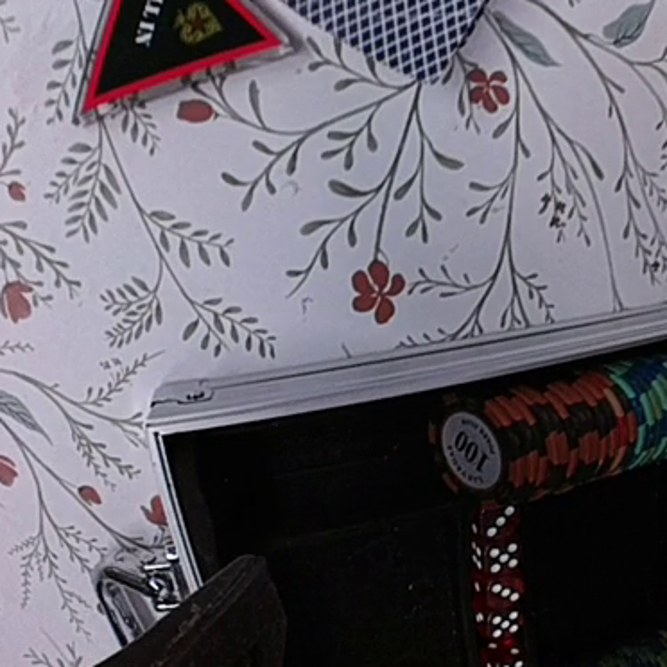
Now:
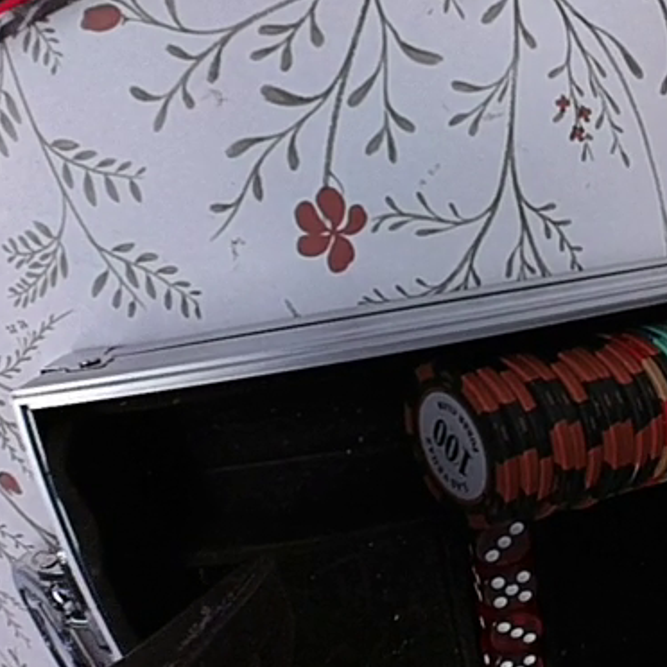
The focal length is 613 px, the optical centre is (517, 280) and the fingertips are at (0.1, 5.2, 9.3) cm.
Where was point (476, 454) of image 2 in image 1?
[492, 455]
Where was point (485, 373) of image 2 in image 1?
[501, 399]
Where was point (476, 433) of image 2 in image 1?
[494, 440]
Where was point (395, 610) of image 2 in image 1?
[410, 581]
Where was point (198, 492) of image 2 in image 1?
[268, 494]
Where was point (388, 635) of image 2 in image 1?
[402, 603]
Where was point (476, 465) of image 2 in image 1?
[492, 463]
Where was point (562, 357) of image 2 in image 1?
[550, 388]
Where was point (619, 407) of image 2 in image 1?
[590, 422]
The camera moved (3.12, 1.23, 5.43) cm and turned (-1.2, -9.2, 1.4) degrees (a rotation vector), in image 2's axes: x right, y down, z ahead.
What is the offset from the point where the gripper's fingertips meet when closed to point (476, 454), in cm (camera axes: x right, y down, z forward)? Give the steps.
In image 1: (492, 455)
Lens distortion: small
With the camera's turn undone = (492, 455) rotated by (1.2, 9.2, -1.4) degrees = (595, 442)
Shift in x = 595 − 476 = 119 px
Pixels from centre = 595 − 517 = 78 px
Depth = (focal length × move right − pixels from centre × move ahead) / shift = (613 × 3.12 − 78 × 5.43) / 119 = (1912.56 − 423.54) / 119 = 1489.02 / 119 = 12.5 cm
Right of the camera ≈ -0.9 cm
Down from the camera ≈ 3.7 cm
Offset = (right, down, depth) − fingertips = (-0.9, 3.7, 12.5) − (0.1, 5.2, 9.3) = (-1.0, -1.5, 3.2) cm
Between the fingers? no
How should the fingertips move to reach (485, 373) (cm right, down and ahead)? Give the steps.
In image 1: (501, 399)
Lens distortion: small
With the camera's turn undone = (501, 399) rotated by (1.2, 9.2, -1.4) degrees = (603, 386)
Shift in x = 603 − 485 = 118 px
Pixels from centre = 603 − 517 = 86 px
Depth = (focal length × move right − pixels from centre × move ahead) / shift = (613 × 3.12 − 86 × 5.43) / 118 = (1912.56 − 466.98) / 118 = 1445.58 / 118 = 12.3 cm
Right of the camera = (x − centre x) × depth / focal length = (485 − 517) × 12.3 / 613 = -0.6 cm
Down from the camera = (y − centre y) × depth / focal length = (373 − 280) × 12.3 / 613 = 1.9 cm
Offset = (right, down, depth) − fingertips = (-0.6, 1.9, 12.3) − (0.1, 5.2, 9.3) = (-0.7, -3.3, 3.0) cm
Between the fingers? no
